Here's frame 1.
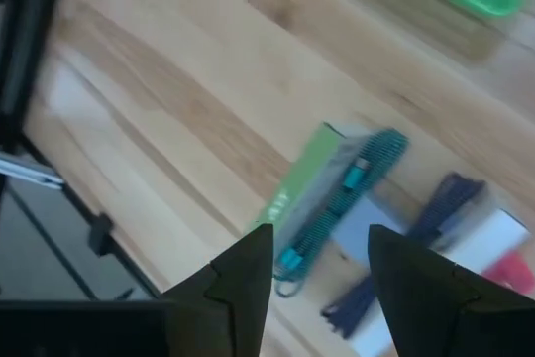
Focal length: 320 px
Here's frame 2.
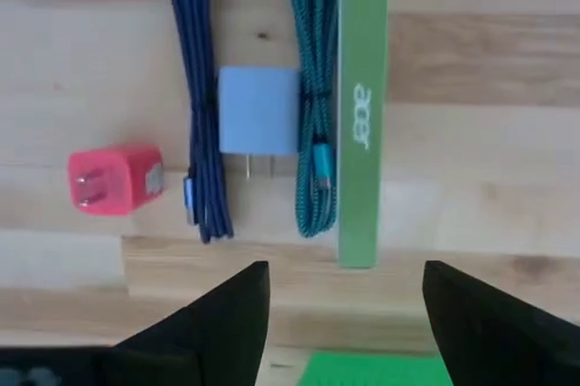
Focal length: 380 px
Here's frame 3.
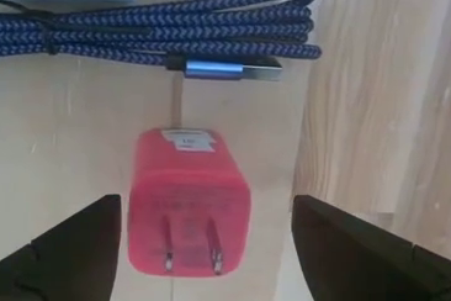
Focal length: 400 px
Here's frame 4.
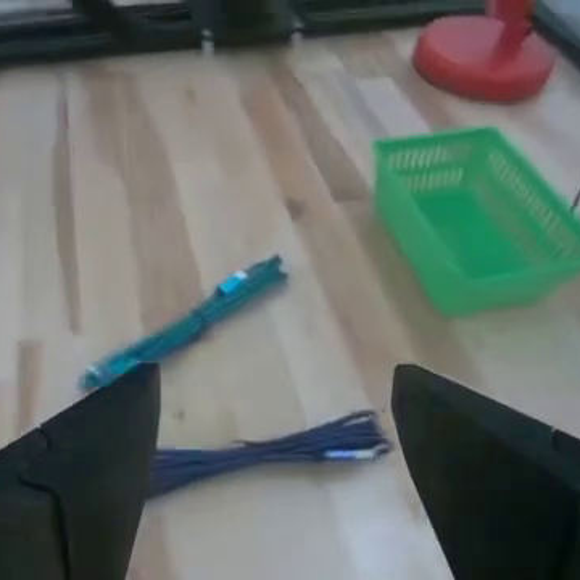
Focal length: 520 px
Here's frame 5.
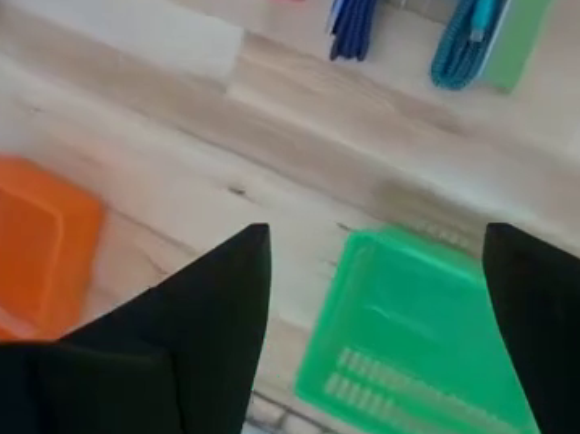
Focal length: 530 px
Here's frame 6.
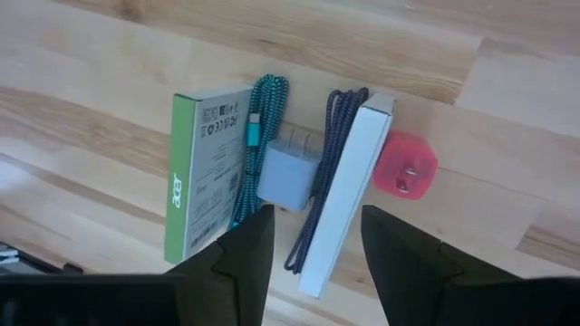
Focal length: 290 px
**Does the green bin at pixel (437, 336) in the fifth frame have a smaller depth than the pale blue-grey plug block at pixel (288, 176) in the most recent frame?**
no

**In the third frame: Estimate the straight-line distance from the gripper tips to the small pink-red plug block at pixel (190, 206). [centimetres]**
0.5 centimetres

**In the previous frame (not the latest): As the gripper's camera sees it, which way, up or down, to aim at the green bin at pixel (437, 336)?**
down

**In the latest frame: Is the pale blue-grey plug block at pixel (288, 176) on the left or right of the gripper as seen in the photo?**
left

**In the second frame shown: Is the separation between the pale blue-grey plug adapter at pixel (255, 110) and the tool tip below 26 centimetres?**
yes

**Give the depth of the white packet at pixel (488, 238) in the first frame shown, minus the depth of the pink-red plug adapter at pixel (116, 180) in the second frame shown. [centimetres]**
-4.1 centimetres

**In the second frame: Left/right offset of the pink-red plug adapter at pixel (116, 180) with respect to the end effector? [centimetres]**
left 11.5 centimetres

